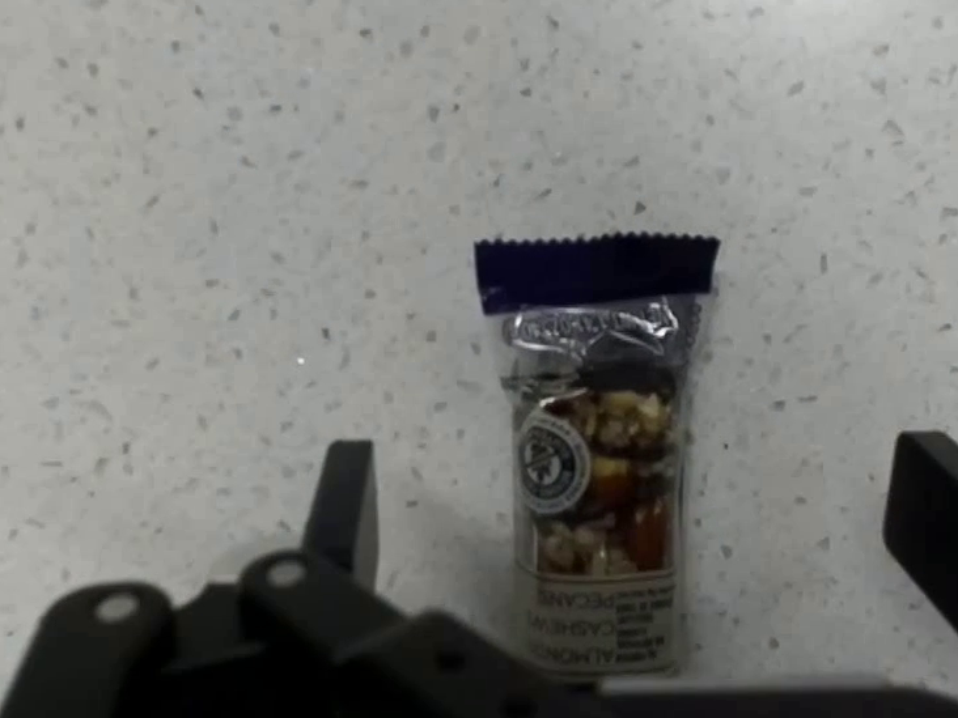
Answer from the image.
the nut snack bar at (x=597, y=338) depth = 186 millimetres.
